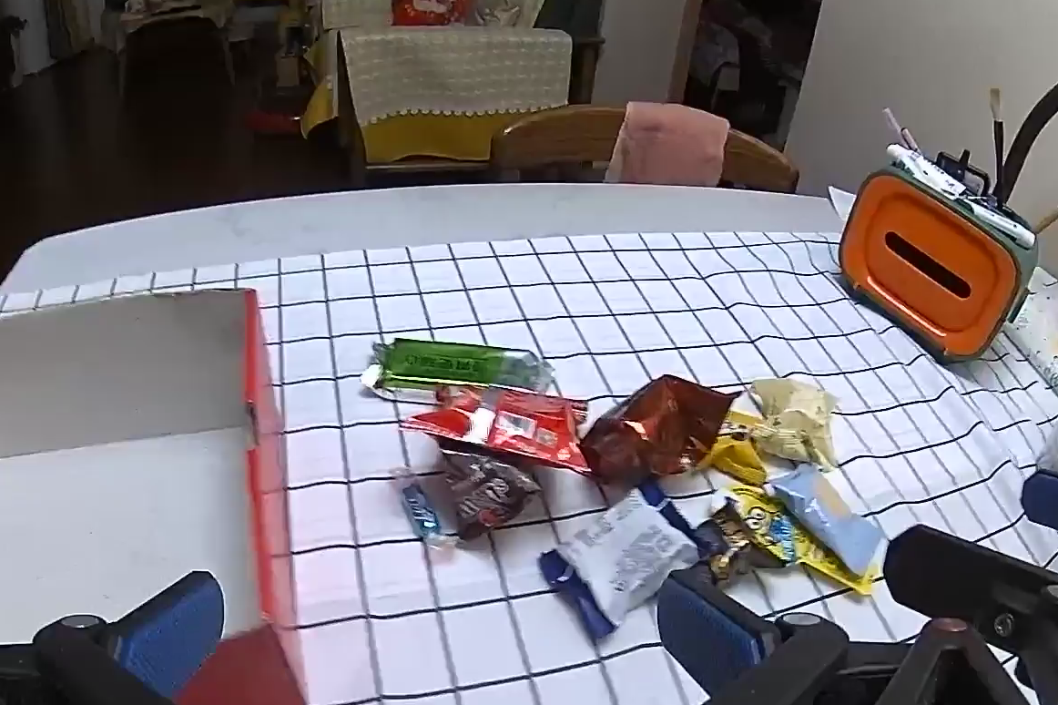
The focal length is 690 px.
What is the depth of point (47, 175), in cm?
231.8
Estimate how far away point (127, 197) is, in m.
2.153
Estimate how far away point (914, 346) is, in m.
0.541
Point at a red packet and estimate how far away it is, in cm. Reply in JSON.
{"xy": [532, 426], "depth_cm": 37.3}
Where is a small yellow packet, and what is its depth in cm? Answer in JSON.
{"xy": [775, 529], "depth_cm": 38.3}
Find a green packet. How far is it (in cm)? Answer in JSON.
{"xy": [415, 364], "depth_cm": 46.1}
